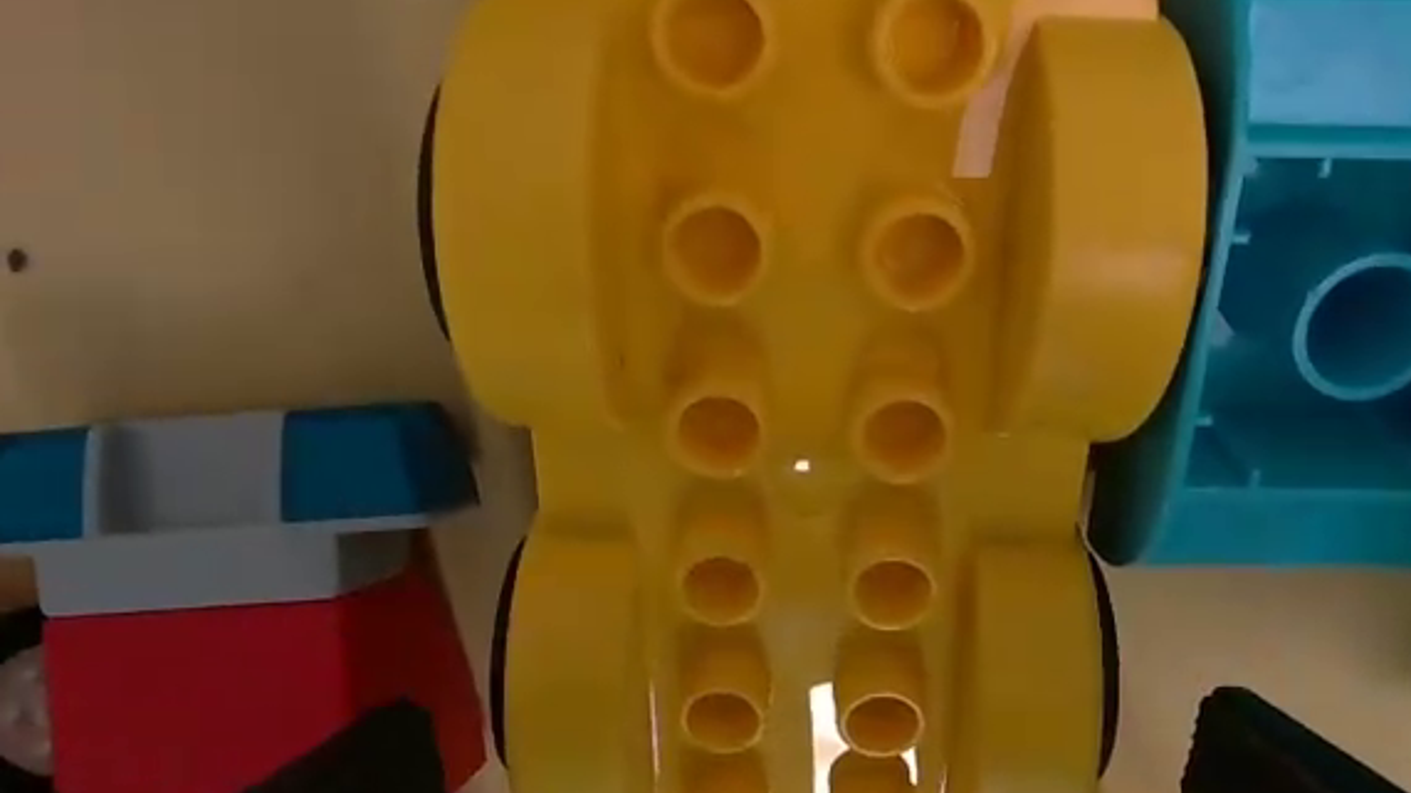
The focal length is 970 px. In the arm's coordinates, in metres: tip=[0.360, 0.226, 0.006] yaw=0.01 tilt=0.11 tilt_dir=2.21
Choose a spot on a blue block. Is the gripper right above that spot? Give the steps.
Blue block: pixel (1350, 517)
Where the gripper would land: (819, 720)
Gap right in the picture ≈ 0.052 m
Gap up in the picture ≈ 0.021 m
Picture right, in the arm's axes = (cos(yaw), sin(yaw)) = (cos(0.01), sin(0.01)) = (1.000, 0.010)
Picture up, in the arm's axes = (-sin(yaw), cos(yaw)) = (-0.010, 1.000)
Move = gap right × picture right + gap up × picture up = 0.052 × (1.000, 0.010) + 0.021 × (-0.010, 1.000) = (0.052, 0.022) m
Goal = tip + move = (0.360, 0.226) + (0.052, 0.022) = (0.412, 0.248) m
Distance to move = √(0.052² + 0.022²) = 0.056 m
Lined up (within 0.02 m)? 0.056 ≥ 0.02, so no
